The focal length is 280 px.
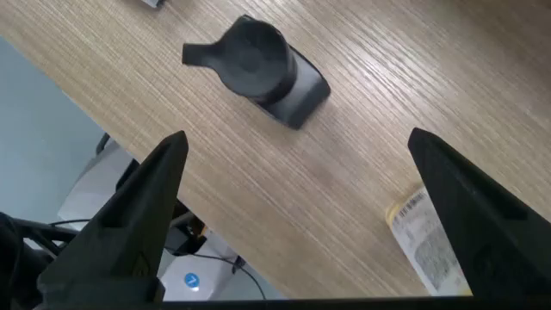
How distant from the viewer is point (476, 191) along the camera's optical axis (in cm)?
8.2

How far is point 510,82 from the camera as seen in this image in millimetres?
220

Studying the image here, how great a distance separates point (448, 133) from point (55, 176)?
4.446 feet

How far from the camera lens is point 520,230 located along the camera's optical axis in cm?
7.0

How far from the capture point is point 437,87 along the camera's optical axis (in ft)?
0.749

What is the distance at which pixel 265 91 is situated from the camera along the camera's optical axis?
0.114m

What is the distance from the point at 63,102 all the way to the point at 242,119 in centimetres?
117.3

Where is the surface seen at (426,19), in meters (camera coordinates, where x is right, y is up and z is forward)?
(0.122, 0.108, 0.224)

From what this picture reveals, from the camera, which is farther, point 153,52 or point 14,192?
point 14,192

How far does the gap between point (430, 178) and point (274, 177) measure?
16.3 cm

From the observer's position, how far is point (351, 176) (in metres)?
0.246

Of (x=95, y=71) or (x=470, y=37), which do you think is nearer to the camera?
(x=470, y=37)

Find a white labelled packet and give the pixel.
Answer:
(426,241)

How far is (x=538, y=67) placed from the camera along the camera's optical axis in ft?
0.708

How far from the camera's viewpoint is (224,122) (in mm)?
258

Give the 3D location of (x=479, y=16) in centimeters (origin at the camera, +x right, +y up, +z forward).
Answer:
(16.0, 10.8, 21.8)

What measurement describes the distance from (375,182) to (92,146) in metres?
1.161
